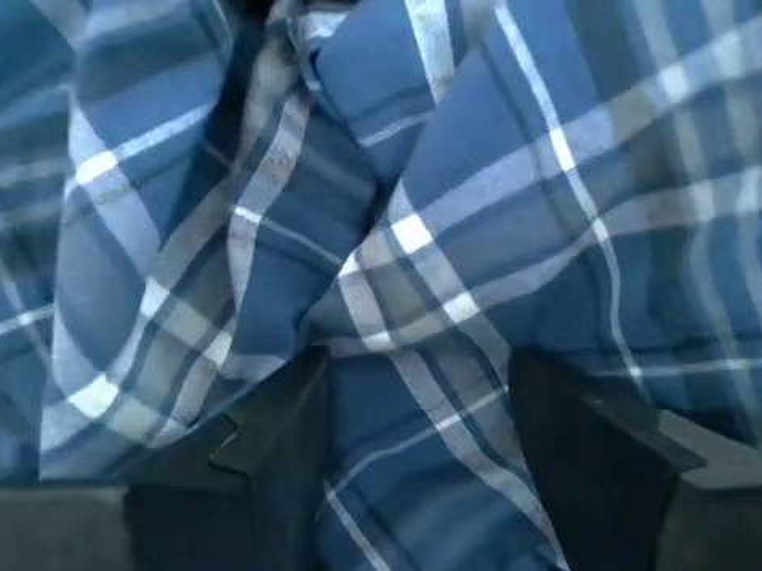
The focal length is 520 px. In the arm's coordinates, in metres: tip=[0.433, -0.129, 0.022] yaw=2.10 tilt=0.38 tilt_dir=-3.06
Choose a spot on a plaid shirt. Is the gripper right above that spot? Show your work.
Plaid shirt: pixel (418, 184)
Going straight down, the gripper lands at: (427, 377)
Offset right in the image: about -0.007 m
Offset up in the image: about 0.037 m
Image right, in the arm's axes = (cos(yaw), sin(yaw)) = (cos(2.10), sin(2.10)) = (-0.505, 0.863)
Image up, in the arm's axes = (-sin(yaw), cos(yaw)) = (-0.863, -0.505)
Move = offset right * image right + offset up * image up = -0.007 * (-0.505, 0.863) + 0.037 * (-0.863, -0.505) = (-0.028, -0.025) m
Target = tip + move = (0.433, -0.129) + (-0.028, -0.025) = (0.405, -0.154) m
Distance to move = sqrt((-0.028)^2 + (-0.025)^2) = 0.038 m
Lined up (within 0.02 m)? 0.038 >= 0.02, so no
